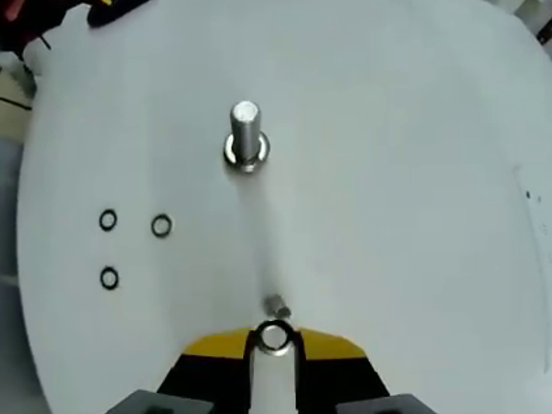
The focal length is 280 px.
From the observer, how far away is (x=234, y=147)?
0.196 m

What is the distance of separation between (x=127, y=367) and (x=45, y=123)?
26.7 cm

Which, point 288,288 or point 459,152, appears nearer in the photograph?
point 288,288

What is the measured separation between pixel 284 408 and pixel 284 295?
9.2 centimetres

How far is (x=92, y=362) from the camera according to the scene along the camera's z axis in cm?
16.5

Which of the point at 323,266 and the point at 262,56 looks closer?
the point at 323,266

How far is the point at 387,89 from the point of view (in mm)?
261

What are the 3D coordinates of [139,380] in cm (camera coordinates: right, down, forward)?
(-10.5, 13.6, 16.7)

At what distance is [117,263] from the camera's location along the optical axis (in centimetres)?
19.1

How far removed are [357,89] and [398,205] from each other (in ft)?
0.403

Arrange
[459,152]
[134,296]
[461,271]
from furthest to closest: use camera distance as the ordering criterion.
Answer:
1. [459,152]
2. [461,271]
3. [134,296]

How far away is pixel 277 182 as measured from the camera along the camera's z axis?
220 millimetres

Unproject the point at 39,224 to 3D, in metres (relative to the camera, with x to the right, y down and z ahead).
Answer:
(-0.222, 0.016, 0.191)

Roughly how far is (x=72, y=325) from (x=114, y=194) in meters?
0.121

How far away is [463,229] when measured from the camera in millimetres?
224

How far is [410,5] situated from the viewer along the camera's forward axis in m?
0.327

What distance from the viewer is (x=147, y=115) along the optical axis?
0.750 ft

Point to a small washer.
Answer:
[272,325]
